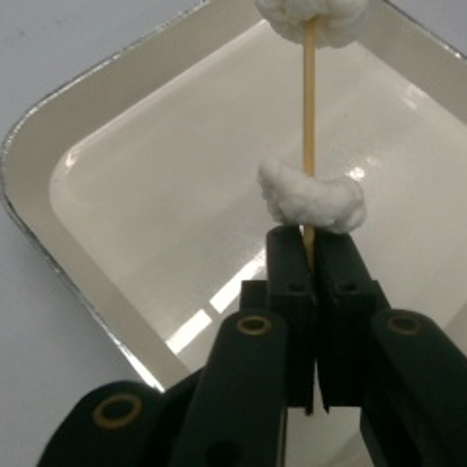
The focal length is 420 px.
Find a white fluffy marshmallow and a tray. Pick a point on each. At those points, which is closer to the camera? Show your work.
White fluffy marshmallow: at (308, 201), depth ≈ 7.5 cm
Tray: at (131, 191), depth ≈ 14.3 cm
Comparison: 7.5 < 14.3
Closer: white fluffy marshmallow
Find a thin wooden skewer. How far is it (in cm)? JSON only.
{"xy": [310, 24], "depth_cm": 8.9}
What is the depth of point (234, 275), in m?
0.13
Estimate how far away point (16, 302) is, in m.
0.13
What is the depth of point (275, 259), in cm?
8.1
